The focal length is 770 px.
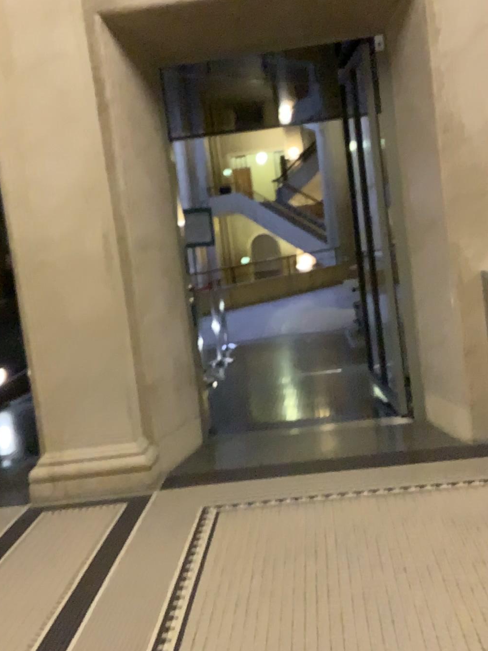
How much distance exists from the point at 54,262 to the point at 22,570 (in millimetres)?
1693

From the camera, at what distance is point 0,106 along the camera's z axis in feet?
14.5

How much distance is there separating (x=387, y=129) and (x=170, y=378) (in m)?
2.12

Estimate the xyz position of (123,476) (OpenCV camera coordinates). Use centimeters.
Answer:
(-70, 87, 455)

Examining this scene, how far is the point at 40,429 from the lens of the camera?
463cm

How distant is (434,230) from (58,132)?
7.40 ft

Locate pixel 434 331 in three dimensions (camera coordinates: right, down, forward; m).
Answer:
(1.20, 0.04, 4.83)

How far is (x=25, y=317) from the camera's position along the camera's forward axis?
4.46 metres

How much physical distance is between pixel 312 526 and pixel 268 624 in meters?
0.88

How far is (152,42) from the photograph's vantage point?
4.67 meters

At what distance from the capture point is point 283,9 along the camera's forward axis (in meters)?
4.43

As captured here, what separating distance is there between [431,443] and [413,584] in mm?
1770

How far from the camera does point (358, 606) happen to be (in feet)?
9.42

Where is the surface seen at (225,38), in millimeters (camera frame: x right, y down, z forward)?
(-118, -1770, 4703)

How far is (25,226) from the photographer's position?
14.5 feet

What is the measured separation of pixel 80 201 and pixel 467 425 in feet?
8.67

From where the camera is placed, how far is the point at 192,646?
276cm

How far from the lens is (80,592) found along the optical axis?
3.29 m
